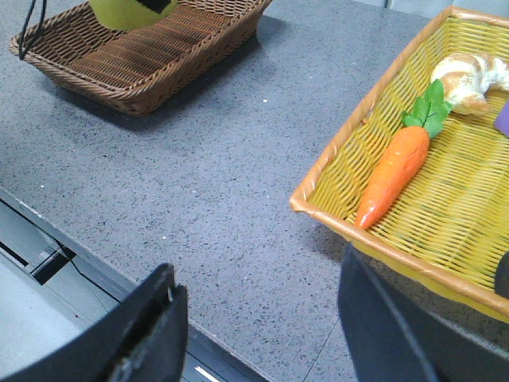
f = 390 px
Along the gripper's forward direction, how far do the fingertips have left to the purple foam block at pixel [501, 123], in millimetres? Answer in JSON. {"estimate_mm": 339}
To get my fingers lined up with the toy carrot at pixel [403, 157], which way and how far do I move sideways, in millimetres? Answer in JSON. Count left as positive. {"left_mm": -144}
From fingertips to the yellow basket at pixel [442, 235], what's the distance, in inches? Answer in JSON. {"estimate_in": 11.9}
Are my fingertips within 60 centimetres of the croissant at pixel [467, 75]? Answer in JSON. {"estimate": true}
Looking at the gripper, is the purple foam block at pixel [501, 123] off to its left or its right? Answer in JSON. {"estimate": "right"}
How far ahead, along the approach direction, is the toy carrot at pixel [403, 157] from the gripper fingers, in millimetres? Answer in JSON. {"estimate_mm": 274}
